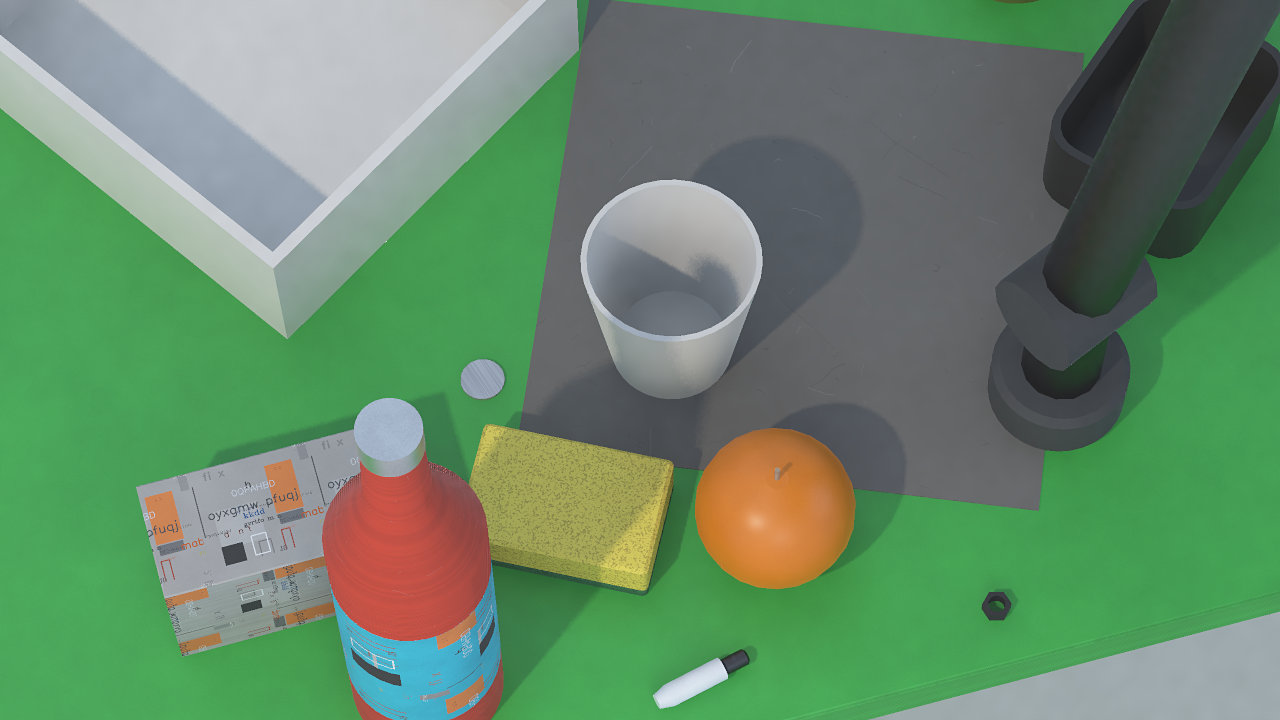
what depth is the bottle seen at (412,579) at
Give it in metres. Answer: 1.76 m
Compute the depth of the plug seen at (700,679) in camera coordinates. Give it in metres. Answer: 1.95 m
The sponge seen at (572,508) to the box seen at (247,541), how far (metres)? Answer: 0.17 m
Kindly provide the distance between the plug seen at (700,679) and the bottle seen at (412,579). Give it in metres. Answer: 0.23 m
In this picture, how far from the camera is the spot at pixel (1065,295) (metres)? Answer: 1.88 m
